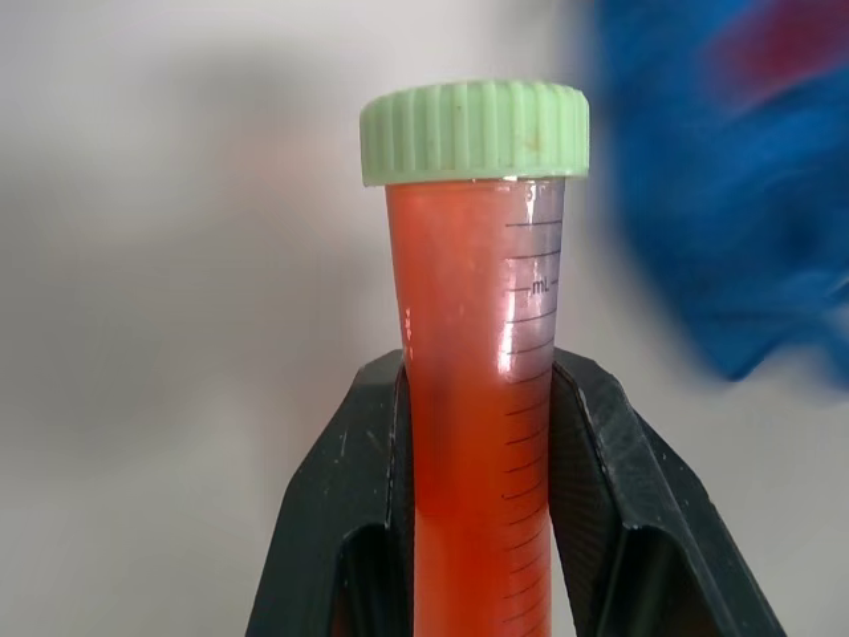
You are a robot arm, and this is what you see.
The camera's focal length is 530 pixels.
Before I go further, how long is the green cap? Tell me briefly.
End to end, the green cap spans about 3.2 cm.
